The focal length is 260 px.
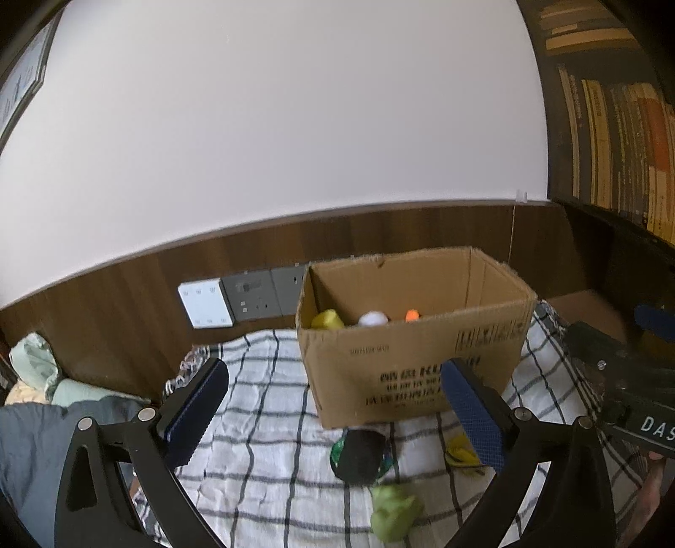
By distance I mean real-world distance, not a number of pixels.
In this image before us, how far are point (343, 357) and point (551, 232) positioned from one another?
46.4cm

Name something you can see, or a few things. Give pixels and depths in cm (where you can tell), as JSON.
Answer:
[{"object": "brown wood wall", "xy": [126, 312], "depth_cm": 43.0}, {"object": "checked cloth", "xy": [261, 426], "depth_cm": 27.8}, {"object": "green toy", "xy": [394, 512]}, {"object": "cardboard box", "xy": [415, 350], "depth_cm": 21.1}, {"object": "white ball", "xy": [372, 318]}]

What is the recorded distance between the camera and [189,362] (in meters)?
0.414

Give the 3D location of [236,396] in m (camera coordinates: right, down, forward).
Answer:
(-0.137, 0.154, 0.323)

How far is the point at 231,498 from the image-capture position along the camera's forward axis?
19.2 cm

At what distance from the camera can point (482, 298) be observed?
309 mm

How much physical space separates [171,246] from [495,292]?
48.9cm

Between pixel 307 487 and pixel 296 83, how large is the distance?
0.516 metres

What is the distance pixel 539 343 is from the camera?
1.022ft

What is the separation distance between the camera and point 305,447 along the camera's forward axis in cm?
24.6

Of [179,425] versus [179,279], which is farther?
[179,279]

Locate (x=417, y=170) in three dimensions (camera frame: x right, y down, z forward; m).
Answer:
(0.131, -0.181, 0.363)

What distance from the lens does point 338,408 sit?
249 millimetres

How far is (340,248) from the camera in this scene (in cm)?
37.8

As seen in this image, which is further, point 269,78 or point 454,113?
point 454,113

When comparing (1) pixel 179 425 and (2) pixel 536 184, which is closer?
(1) pixel 179 425

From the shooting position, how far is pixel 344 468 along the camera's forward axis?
7.47 inches

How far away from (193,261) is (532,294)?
0.465 m
